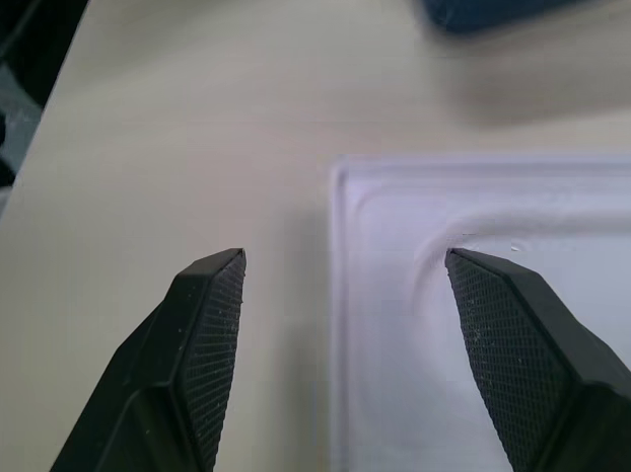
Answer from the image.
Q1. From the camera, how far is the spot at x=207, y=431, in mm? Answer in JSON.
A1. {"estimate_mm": 68}

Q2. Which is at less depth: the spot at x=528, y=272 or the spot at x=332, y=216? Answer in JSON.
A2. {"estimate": "spot at x=528, y=272"}

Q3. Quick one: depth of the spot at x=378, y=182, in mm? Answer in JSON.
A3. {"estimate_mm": 153}

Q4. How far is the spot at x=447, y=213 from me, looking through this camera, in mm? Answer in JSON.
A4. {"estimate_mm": 144}

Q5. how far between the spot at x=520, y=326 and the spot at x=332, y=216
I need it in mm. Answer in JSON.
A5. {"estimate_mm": 88}

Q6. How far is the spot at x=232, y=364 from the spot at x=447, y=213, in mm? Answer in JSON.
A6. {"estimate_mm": 95}

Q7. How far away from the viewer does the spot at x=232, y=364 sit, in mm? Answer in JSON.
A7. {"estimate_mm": 85}

